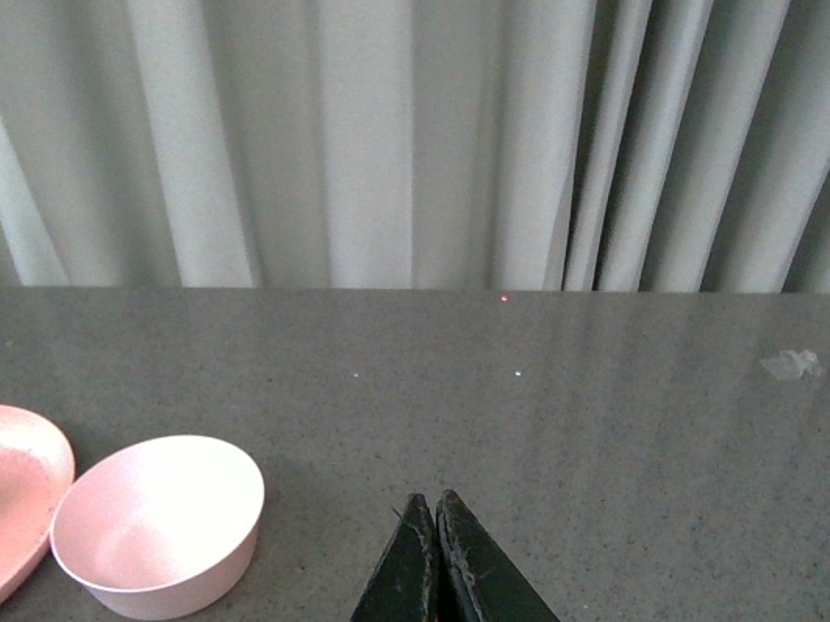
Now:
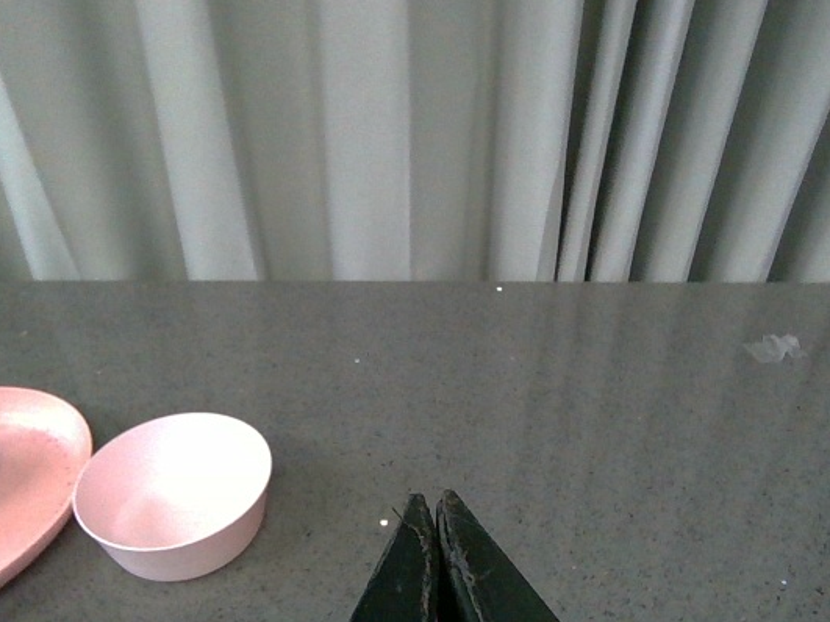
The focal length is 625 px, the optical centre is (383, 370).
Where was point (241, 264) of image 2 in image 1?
[236, 271]
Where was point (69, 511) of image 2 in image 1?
[47, 546]
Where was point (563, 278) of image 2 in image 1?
[570, 288]
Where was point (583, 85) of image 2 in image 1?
[594, 87]
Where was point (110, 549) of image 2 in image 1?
[90, 588]
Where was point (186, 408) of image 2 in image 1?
[176, 427]
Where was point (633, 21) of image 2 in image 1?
[648, 21]
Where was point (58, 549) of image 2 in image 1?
[36, 581]
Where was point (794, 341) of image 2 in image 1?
[813, 357]
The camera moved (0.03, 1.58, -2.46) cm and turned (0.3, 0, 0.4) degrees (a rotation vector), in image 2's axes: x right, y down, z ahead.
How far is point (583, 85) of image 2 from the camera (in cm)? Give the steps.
In image 1: (594, 87)
Lens distortion: small
Without the rotation = (594, 87) rotated by (-0.3, 0, -0.4) degrees = (592, 89)
Disparity in x = 592 − 583 = 9 px, too small to triangulate
Estimated depth ≈ 59.5 cm
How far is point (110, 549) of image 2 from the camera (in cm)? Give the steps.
In image 1: (90, 588)
Lens distortion: small
Without the rotation = (90, 588) rotated by (-0.3, 0, -0.4) degrees = (91, 594)
Disparity in y = 594 − 549 = 45 px
Pixels from centre = 594 − 370 = 224 px
Depth = (focal length × move down − pixels from centre × move ahead) ÷ disparity = (625 × 1.58 − 224 × (-2.46)) ÷ 45 = (987.5 − (-551.04)) ÷ 45 = 1538.54 ÷ 45 = 34.2 cm
